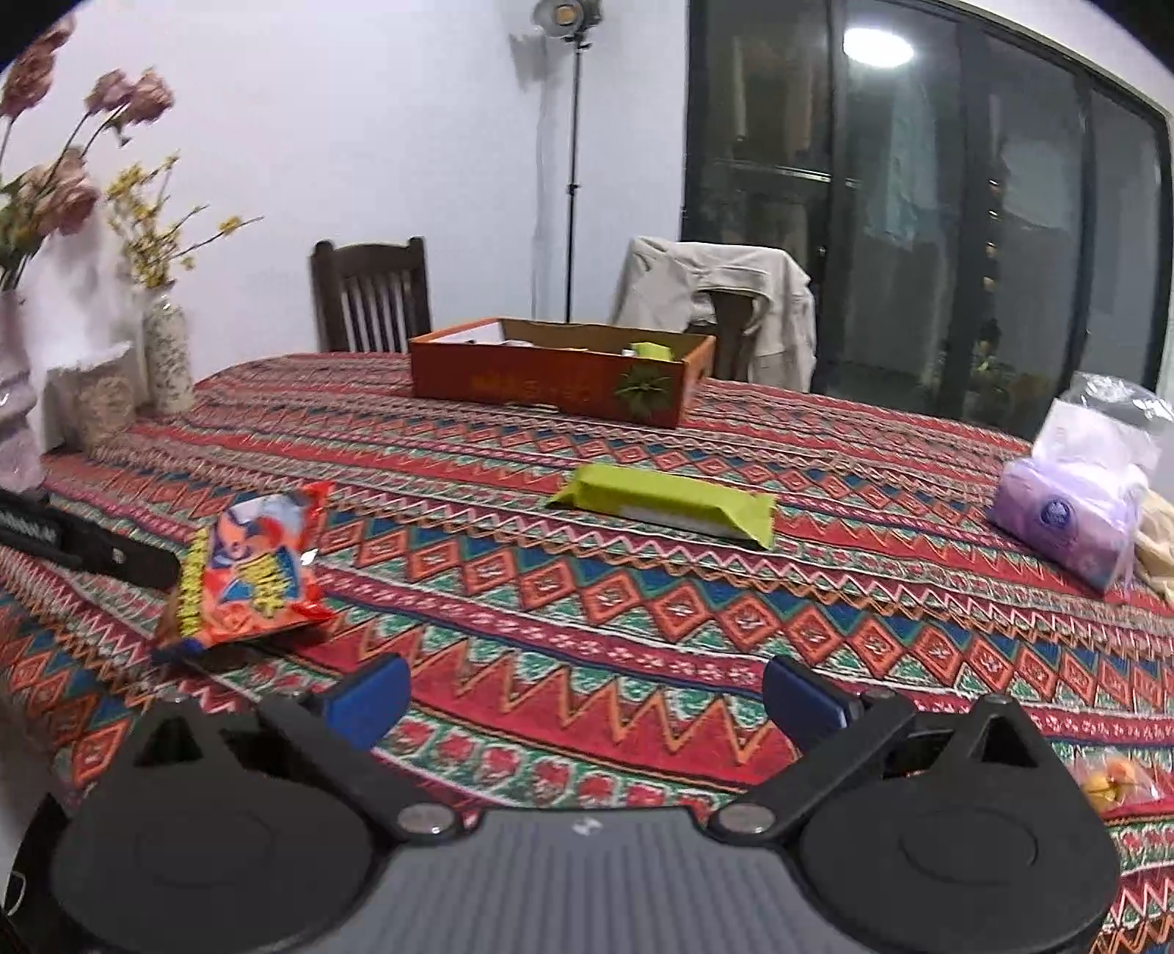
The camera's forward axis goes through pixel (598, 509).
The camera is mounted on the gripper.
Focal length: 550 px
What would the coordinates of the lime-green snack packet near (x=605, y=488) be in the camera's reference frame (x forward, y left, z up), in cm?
[36.1, -1.1, 2.8]
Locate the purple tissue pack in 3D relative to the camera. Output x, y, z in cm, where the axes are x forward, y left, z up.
[32.5, -36.7, 2.6]
